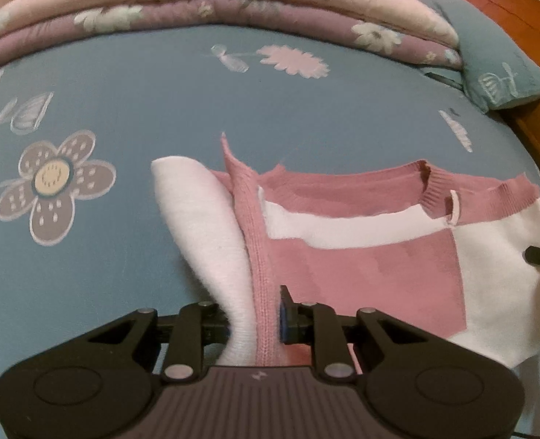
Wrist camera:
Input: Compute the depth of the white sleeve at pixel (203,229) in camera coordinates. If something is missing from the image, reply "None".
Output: 11.8 cm
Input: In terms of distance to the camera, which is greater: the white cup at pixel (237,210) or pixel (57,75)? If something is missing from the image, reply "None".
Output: None
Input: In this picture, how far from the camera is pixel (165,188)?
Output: 11.9 cm
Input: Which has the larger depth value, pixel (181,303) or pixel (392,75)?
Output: pixel (392,75)
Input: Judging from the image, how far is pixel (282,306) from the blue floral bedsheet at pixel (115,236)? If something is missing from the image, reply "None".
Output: 18.7 cm
